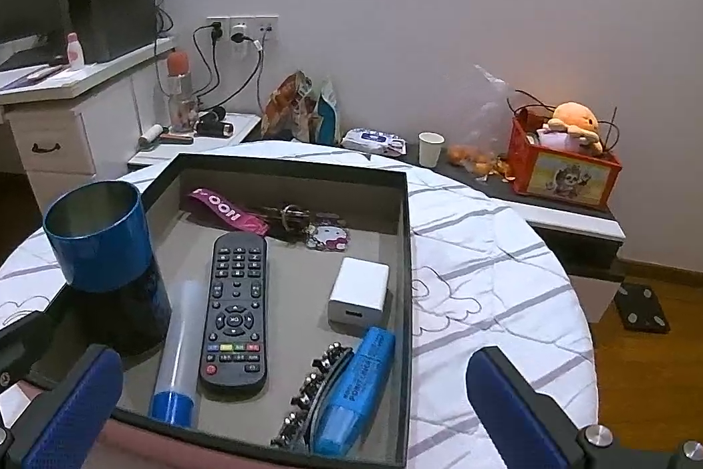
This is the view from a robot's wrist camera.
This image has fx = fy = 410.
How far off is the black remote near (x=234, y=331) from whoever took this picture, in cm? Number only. 28.1
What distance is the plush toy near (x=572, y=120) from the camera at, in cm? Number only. 92.9
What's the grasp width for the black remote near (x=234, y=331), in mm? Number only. 42
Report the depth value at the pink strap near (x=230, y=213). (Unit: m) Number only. 0.407
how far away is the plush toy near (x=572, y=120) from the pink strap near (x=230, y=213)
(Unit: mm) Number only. 1038
